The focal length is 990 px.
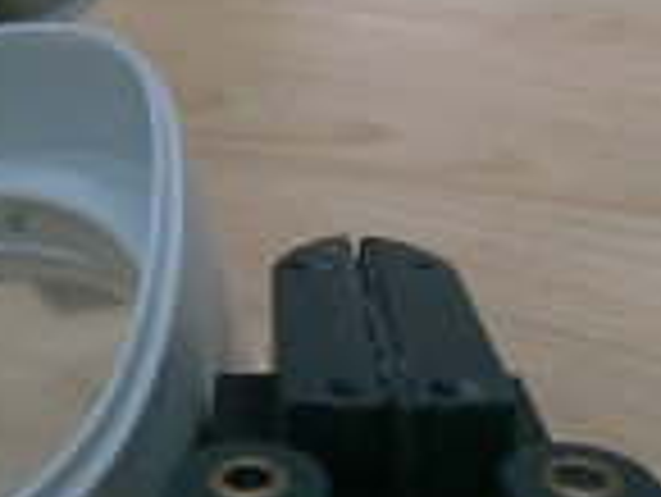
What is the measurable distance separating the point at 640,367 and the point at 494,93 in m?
0.094

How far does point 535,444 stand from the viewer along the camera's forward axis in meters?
0.083

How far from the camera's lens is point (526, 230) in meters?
0.224

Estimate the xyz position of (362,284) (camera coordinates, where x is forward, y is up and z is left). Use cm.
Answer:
(11.0, -0.4, -0.3)

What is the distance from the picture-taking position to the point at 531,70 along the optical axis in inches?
10.45

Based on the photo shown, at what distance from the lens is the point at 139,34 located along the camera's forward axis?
308 mm

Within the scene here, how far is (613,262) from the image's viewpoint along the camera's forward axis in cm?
21.4

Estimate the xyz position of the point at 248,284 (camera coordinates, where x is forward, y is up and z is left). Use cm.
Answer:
(22.4, -0.8, 1.9)

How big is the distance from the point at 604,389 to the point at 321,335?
0.375 ft

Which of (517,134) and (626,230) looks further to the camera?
(517,134)

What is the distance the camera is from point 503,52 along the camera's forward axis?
10.78 inches

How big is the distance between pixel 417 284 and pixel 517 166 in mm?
140

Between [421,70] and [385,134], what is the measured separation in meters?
0.028

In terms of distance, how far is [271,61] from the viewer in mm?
286

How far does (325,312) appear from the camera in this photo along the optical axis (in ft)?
0.316

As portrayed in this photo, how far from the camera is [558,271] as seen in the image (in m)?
0.214

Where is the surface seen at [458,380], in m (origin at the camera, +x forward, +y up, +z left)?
(0.084, -0.011, -0.011)

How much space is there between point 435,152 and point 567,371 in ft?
0.241
